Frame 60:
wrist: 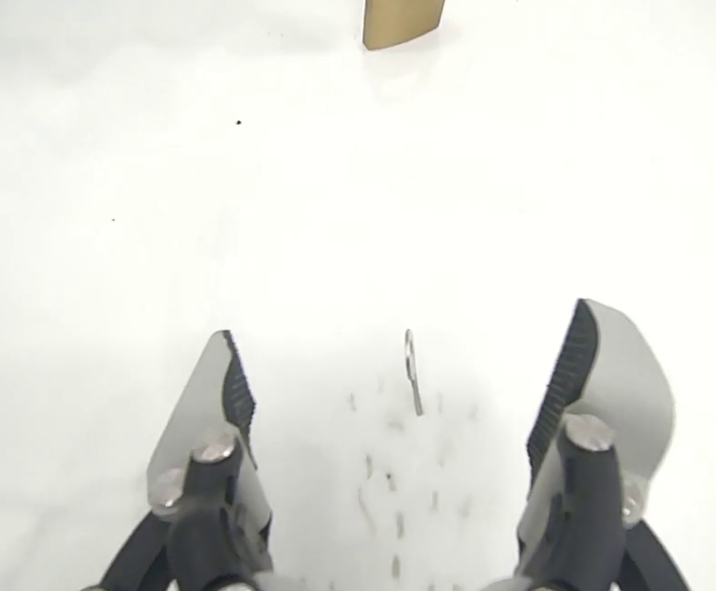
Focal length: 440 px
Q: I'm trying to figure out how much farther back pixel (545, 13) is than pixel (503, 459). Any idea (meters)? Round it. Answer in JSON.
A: {"value_m": 0.09}
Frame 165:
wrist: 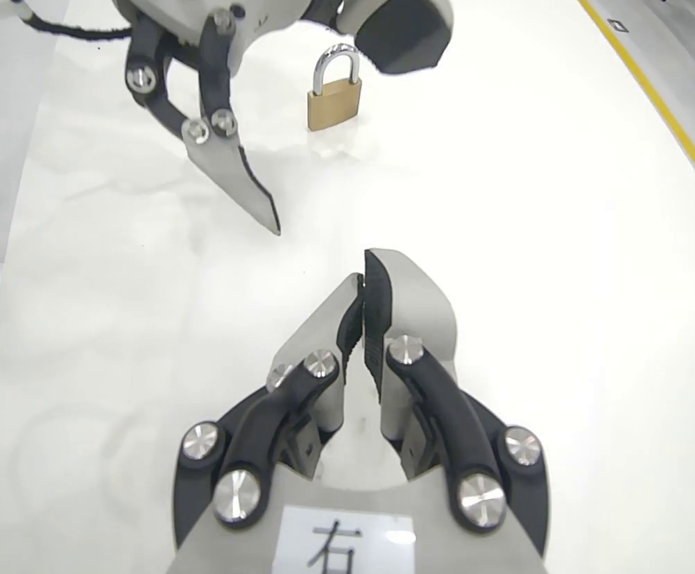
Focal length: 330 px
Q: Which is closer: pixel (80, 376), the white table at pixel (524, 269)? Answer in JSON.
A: {"value": "pixel (80, 376)"}
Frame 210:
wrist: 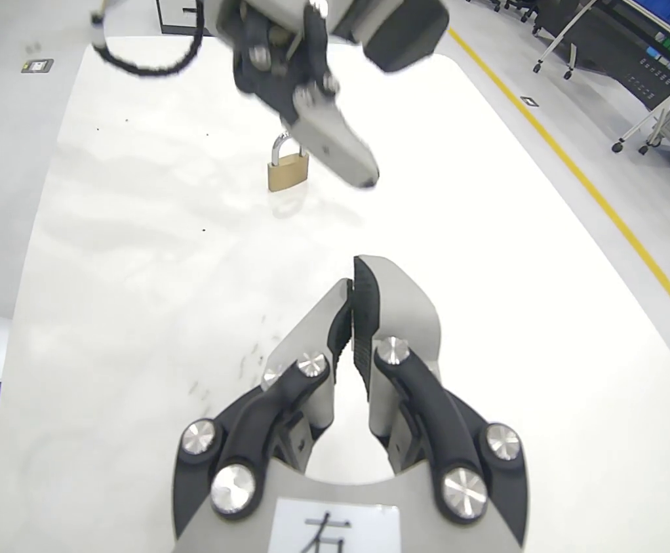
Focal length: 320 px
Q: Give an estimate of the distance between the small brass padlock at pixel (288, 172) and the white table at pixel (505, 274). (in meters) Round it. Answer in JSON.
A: {"value_m": 0.24}
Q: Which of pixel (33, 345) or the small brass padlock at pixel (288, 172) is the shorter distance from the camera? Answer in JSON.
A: {"value": "pixel (33, 345)"}
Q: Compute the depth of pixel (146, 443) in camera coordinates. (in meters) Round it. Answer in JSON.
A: {"value_m": 0.19}
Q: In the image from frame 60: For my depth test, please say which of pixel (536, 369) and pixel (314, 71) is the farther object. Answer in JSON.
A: {"value": "pixel (314, 71)"}
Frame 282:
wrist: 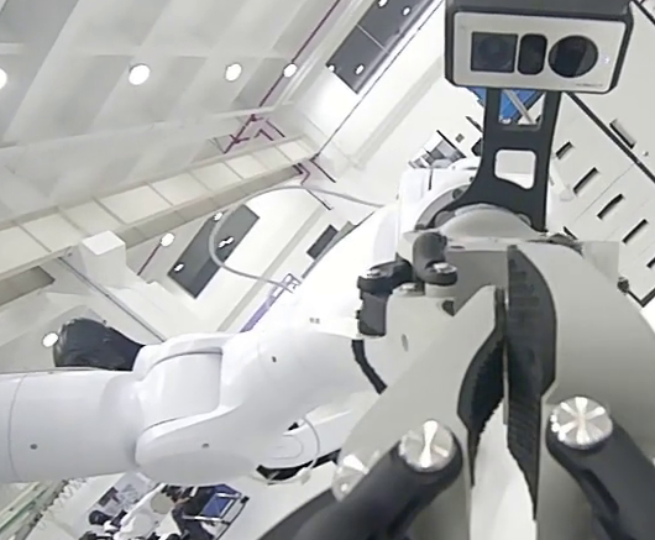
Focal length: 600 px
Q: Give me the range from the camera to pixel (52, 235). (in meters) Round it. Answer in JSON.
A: {"value_m": 5.30}
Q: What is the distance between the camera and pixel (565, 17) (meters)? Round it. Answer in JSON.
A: {"value_m": 0.19}
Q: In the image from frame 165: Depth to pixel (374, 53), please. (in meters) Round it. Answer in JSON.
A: {"value_m": 0.17}
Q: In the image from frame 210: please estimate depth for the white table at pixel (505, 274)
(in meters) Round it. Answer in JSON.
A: {"value_m": 0.32}
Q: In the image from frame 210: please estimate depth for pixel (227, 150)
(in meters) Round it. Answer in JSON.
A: {"value_m": 0.35}
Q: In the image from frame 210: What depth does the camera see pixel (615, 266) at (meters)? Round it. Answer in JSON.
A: {"value_m": 1.42}
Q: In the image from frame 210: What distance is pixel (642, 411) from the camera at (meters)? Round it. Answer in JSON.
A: {"value_m": 0.26}
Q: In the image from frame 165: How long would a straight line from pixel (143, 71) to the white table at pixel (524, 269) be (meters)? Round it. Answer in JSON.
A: {"value_m": 0.24}
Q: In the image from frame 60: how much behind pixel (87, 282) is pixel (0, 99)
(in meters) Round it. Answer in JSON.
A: {"value_m": 0.03}
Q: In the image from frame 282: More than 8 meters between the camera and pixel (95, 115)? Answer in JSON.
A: {"value": false}
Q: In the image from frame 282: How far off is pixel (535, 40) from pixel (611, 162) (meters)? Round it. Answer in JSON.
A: {"value_m": 2.02}
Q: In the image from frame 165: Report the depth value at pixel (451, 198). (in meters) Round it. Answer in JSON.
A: {"value_m": 0.25}
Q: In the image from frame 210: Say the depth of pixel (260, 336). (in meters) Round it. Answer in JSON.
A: {"value_m": 0.24}
